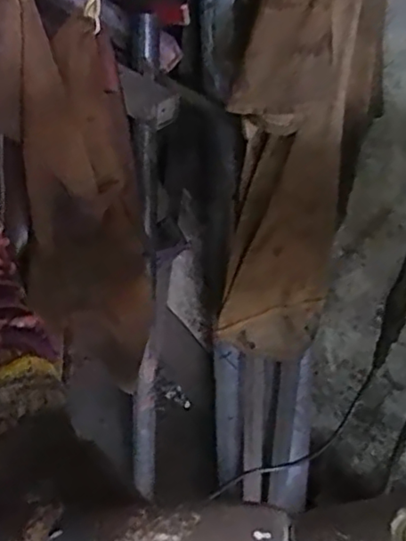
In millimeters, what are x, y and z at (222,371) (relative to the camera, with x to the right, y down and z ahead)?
(31, 165, 1038)

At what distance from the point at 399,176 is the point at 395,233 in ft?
0.30

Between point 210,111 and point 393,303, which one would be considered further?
point 210,111

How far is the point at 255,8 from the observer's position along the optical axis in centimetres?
61.9

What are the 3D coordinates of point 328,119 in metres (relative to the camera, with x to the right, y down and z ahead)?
(0.136, -0.165, 0.673)

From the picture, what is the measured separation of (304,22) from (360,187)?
1.157 ft

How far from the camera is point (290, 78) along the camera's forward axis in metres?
0.63

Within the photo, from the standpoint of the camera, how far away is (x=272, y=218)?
0.81 metres

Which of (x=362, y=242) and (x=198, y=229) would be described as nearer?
(x=362, y=242)

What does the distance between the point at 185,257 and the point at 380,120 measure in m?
0.51

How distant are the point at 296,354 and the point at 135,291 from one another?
0.27m

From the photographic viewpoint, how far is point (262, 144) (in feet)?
2.29

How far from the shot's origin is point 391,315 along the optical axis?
61.4 cm

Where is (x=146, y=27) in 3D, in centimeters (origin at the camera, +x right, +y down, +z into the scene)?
(-7.4, -31.9, 79.1)

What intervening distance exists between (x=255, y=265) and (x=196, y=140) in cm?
22.5

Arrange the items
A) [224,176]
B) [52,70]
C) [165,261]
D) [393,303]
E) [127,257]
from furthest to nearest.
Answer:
[165,261]
[224,176]
[127,257]
[393,303]
[52,70]

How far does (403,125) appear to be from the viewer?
2.677 feet

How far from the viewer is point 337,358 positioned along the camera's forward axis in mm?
1083

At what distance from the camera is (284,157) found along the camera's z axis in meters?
0.72

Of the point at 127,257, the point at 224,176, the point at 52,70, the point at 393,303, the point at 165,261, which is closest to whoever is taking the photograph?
the point at 52,70

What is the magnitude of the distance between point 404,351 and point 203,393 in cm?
51.8

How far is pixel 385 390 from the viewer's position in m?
1.03

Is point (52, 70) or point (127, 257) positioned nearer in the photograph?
point (52, 70)
